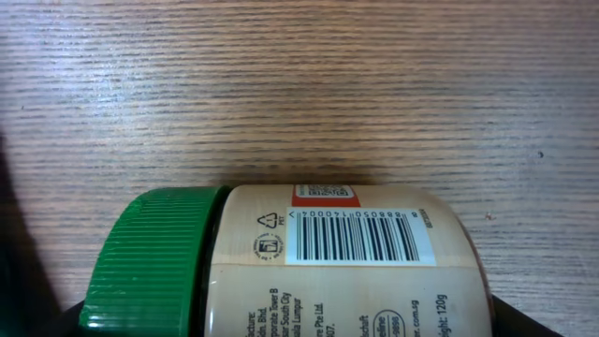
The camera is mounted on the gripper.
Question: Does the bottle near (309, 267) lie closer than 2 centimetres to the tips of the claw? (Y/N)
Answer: N

